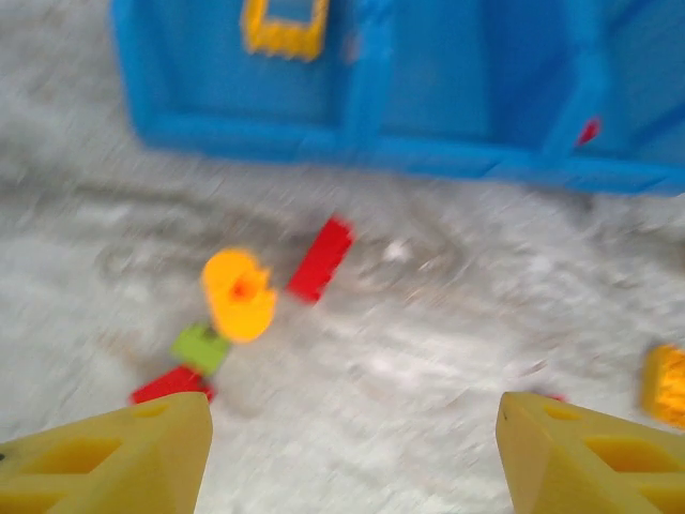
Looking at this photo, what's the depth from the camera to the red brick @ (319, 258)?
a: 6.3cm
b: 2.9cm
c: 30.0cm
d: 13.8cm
c
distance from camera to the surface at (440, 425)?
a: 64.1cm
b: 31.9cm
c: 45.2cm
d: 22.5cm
b
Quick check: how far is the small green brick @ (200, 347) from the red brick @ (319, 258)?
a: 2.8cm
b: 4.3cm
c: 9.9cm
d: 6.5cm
c
